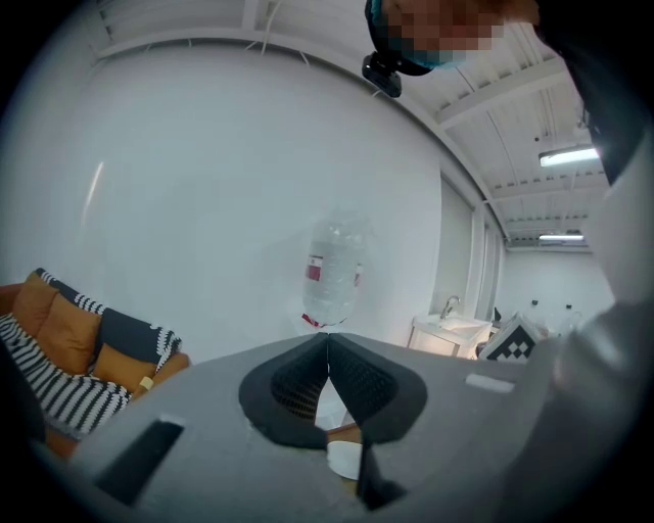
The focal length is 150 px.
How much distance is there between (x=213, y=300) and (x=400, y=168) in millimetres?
1555

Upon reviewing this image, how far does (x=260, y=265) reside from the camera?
2.347 ft

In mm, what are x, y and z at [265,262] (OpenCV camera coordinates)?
(-304, 18, 725)

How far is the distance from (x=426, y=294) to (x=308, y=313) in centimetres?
119.2

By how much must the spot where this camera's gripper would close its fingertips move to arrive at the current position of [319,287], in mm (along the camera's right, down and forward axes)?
(-39, 63, 497)

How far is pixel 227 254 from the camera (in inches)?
25.75

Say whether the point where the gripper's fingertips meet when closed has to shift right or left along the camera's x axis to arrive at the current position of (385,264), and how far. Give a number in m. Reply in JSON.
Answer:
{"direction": "right", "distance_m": 0.396}

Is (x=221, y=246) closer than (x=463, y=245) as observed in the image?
Yes

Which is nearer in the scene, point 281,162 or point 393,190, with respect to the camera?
point 281,162

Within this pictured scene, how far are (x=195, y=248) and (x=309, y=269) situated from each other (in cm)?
54.9

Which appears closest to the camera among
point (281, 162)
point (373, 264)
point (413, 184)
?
point (281, 162)

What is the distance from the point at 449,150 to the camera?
4.824 feet

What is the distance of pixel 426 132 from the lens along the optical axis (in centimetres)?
132.1

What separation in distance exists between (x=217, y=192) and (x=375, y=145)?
1107 mm

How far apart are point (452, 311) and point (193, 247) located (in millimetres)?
2378

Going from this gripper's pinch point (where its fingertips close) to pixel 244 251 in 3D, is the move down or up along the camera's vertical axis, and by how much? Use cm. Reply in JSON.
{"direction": "up", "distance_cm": 8.5}

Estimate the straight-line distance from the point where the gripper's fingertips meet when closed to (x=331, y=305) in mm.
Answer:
515

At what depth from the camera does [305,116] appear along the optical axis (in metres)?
0.770

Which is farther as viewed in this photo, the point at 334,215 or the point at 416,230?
the point at 416,230

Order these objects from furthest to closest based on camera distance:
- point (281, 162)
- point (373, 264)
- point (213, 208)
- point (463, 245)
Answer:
point (463, 245) → point (373, 264) → point (281, 162) → point (213, 208)

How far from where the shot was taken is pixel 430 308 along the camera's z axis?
1.517m

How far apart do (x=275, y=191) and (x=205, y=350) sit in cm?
91.0

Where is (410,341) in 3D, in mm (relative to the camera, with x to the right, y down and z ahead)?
(729, 733, 1162)

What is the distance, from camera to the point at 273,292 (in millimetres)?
743

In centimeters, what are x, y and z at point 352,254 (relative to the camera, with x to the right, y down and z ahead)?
(10.1, -1.5, 62.4)

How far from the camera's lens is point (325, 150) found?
2.725ft

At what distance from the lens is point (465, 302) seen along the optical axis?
2.134 metres
